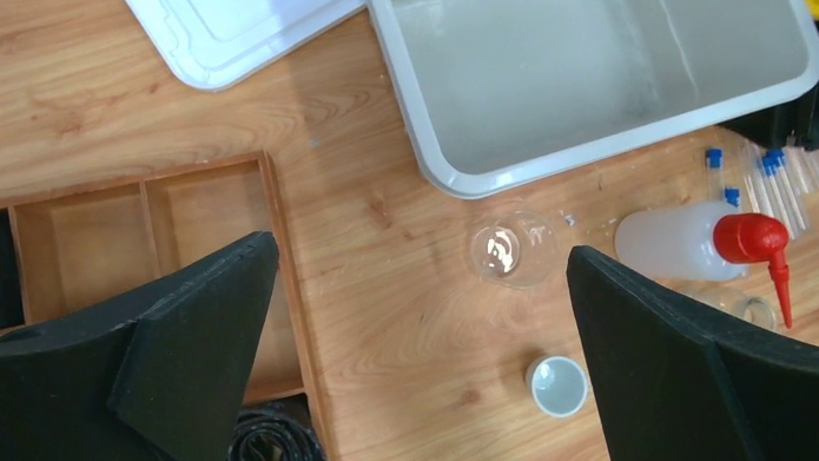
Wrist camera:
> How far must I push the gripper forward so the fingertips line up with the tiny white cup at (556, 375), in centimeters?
Around 6.3 cm to go.
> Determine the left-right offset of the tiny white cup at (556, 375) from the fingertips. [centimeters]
10.8 cm to the right.
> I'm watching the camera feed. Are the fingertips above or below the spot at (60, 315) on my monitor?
The fingertips appear above the spot at (60, 315) in the image.
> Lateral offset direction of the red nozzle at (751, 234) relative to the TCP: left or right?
I'm going with right.
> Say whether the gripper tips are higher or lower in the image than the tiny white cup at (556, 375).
The gripper tips are higher in the image.
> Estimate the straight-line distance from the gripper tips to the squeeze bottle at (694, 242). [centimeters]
The squeeze bottle at (694, 242) is 28.5 cm away.
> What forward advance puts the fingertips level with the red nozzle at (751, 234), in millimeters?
The red nozzle at (751, 234): 103 mm.
